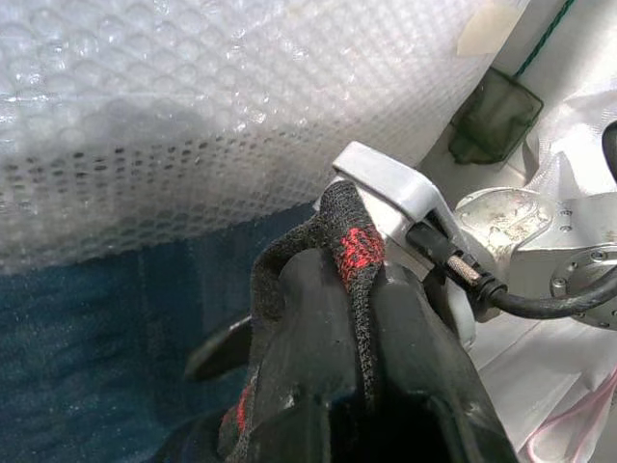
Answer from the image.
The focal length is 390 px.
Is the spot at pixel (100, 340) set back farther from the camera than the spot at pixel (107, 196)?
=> Yes.
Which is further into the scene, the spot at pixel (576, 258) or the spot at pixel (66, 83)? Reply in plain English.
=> Measured from the camera, the farther of the spot at pixel (576, 258) and the spot at pixel (66, 83) is the spot at pixel (576, 258).
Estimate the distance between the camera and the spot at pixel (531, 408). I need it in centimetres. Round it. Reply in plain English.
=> The depth of the spot at pixel (531, 408) is 45 centimeters.
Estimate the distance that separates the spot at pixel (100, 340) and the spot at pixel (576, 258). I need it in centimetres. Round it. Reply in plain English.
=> The spot at pixel (100, 340) and the spot at pixel (576, 258) are 26 centimeters apart.
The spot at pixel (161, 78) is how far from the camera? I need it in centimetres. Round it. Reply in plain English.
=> The camera is separated from the spot at pixel (161, 78) by 15 centimeters.
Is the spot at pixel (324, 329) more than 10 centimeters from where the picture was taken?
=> No.
